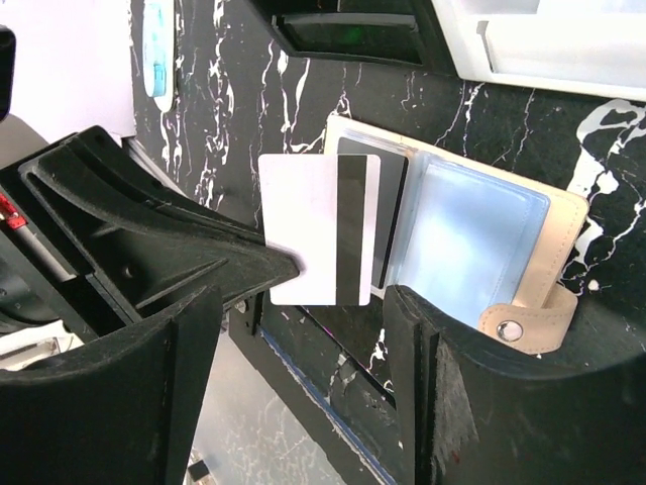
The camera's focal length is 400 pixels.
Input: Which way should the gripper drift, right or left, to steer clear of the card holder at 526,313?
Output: left
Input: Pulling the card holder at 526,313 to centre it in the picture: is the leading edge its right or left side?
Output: left
